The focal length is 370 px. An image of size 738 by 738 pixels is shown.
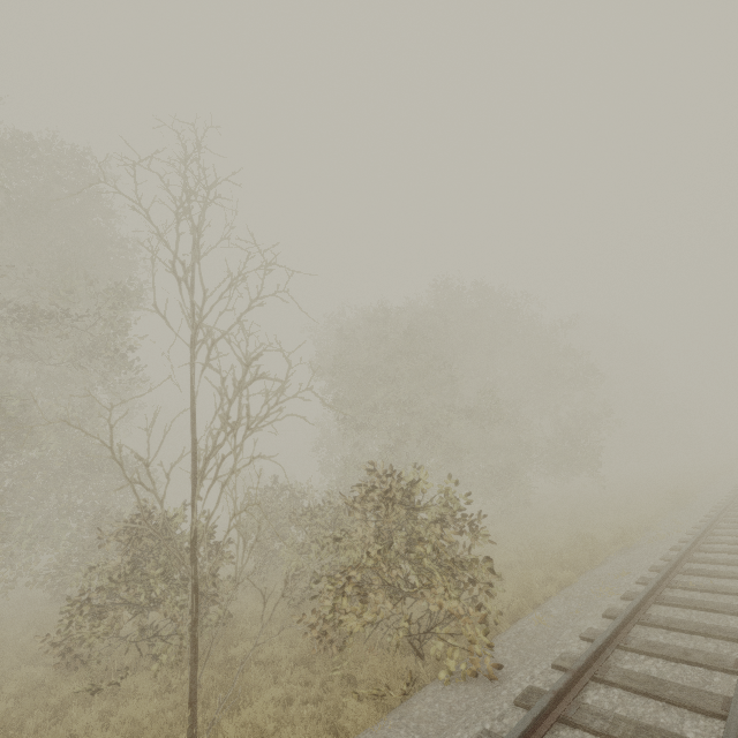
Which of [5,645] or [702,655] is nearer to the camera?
[702,655]

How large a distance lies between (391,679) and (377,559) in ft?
5.29

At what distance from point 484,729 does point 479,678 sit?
148 cm

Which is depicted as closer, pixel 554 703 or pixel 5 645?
pixel 554 703

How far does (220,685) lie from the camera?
6.24 meters

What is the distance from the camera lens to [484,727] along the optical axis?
4254 mm

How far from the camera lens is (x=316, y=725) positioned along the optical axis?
521cm

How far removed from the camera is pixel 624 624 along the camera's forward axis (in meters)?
5.91

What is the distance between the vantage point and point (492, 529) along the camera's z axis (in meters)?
16.5

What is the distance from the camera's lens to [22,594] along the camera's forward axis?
15.7 m

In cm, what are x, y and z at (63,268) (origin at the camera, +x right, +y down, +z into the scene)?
(-1128, -373, 1365)

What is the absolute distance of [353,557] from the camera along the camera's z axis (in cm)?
710

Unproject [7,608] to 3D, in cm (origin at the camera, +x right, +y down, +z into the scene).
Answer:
(-1384, 916, 1412)

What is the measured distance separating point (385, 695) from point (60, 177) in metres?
19.5

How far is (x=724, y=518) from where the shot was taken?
1236 centimetres

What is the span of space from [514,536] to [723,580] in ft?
25.7

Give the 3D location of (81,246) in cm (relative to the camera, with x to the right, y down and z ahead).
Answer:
(-1181, -504, 1515)

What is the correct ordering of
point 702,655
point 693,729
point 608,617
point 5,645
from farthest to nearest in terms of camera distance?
1. point 5,645
2. point 608,617
3. point 702,655
4. point 693,729

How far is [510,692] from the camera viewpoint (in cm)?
482

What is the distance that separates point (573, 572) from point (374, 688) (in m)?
7.37

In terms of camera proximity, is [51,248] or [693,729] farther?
[51,248]

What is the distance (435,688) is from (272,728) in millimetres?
2313

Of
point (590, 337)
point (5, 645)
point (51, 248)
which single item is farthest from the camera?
point (590, 337)
